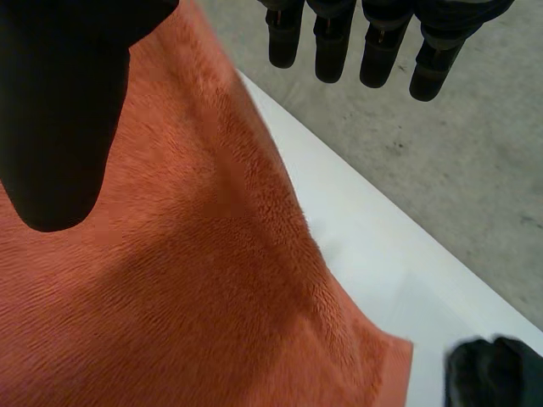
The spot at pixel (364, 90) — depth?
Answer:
Roughly 21.4 in
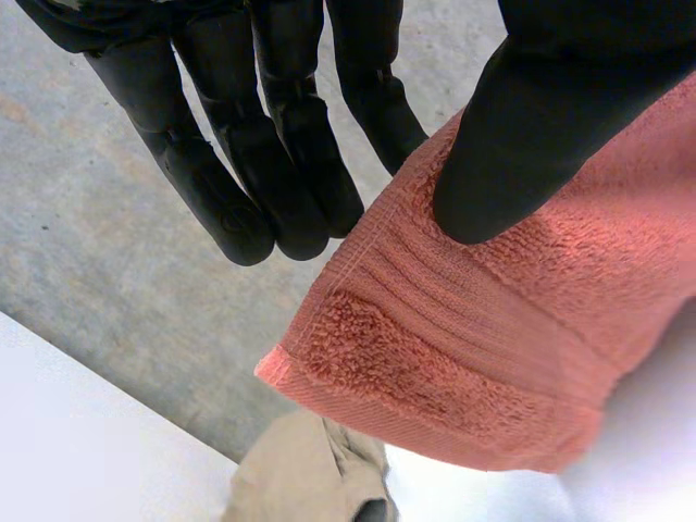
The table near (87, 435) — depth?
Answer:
Roughly 19.7 in
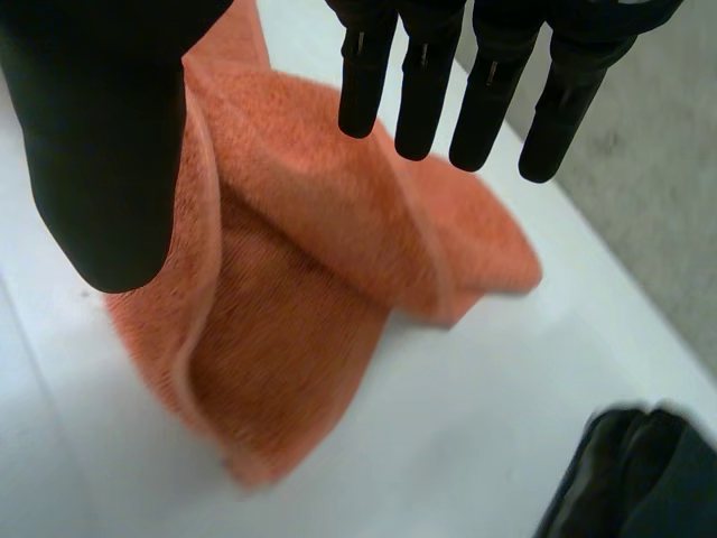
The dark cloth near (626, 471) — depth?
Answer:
Roughly 8.5 in
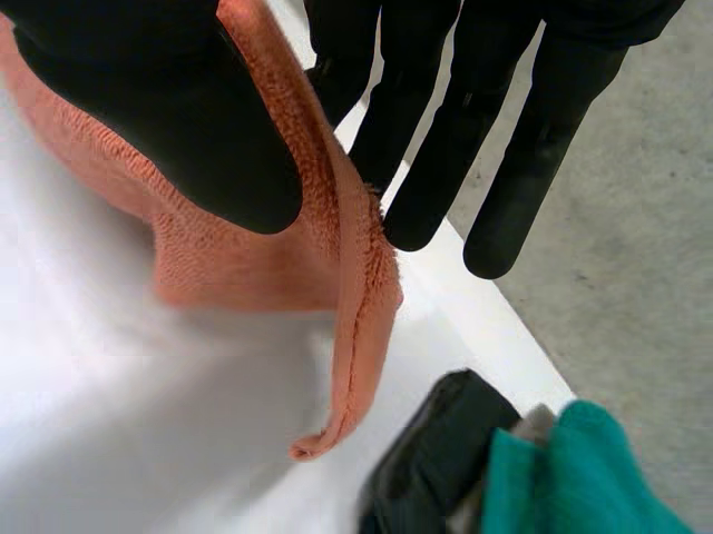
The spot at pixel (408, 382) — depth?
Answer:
Roughly 16.4 in
